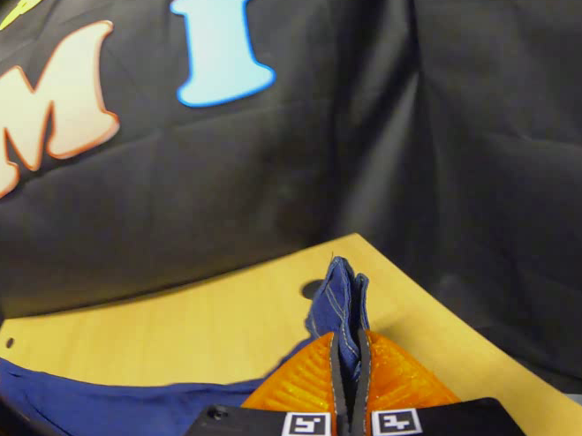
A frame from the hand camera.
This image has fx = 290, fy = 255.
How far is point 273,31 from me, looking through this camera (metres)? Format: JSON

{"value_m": 0.39}

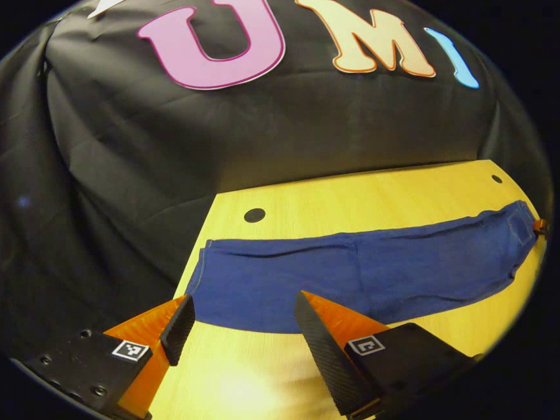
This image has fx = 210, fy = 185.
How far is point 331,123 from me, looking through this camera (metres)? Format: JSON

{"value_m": 0.43}

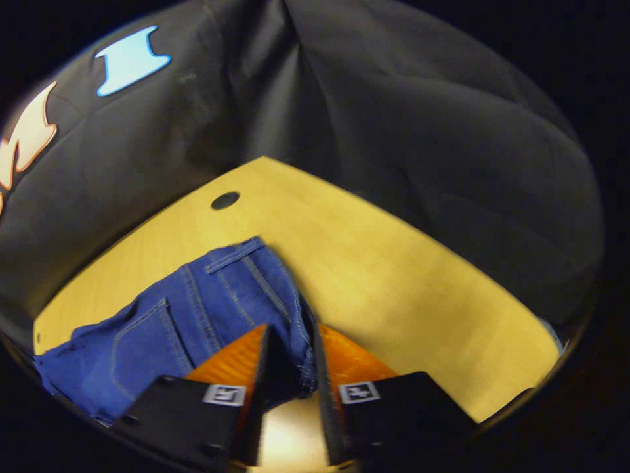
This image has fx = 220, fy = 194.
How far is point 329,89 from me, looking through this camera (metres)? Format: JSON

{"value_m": 0.42}

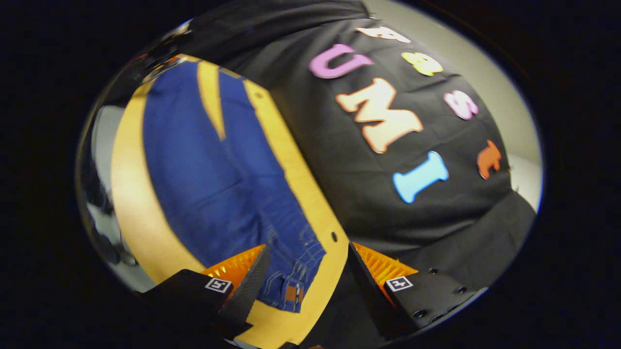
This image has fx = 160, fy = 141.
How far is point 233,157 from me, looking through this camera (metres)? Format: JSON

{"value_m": 0.36}

